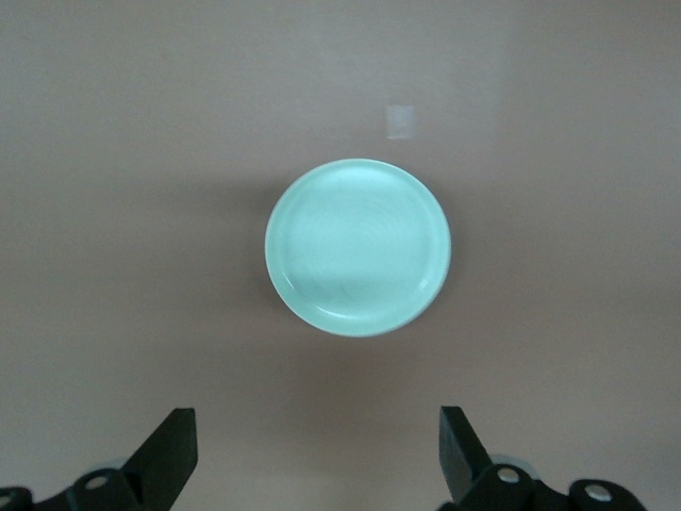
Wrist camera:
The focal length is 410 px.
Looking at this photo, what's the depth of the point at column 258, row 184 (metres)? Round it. Approx. 0.41 metres
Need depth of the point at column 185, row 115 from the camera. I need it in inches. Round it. Approx. 15 inches
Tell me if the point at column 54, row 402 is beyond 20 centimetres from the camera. Yes
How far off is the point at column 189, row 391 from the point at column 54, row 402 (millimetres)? Approx. 164 millimetres
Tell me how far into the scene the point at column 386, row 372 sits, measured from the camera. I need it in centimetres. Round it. Approx. 48 centimetres
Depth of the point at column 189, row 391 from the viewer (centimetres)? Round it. Approx. 48 centimetres
